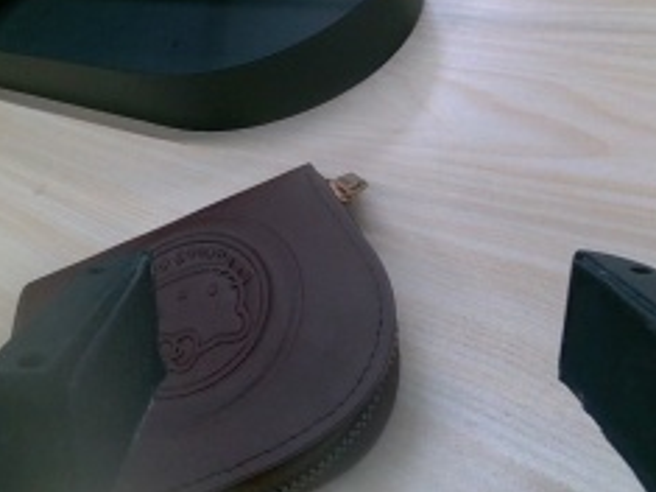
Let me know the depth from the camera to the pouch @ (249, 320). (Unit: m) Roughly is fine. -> 0.15 m
